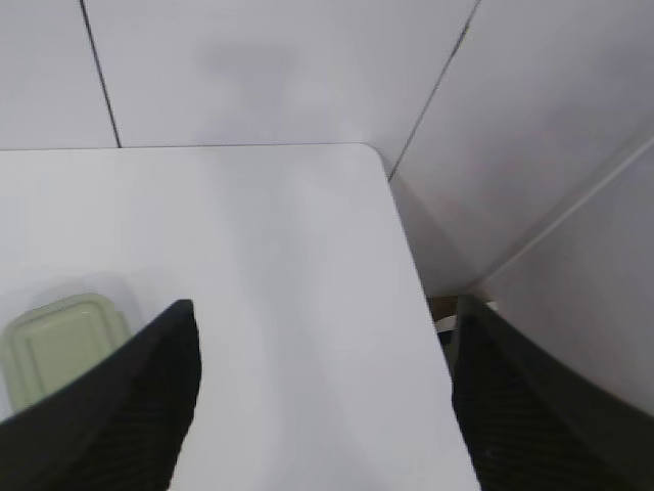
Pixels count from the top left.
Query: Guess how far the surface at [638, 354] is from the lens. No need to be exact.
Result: 34 in
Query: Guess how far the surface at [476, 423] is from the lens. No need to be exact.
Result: 4 in
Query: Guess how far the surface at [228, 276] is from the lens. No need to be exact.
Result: 23 in
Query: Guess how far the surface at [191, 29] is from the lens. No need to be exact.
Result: 20 in
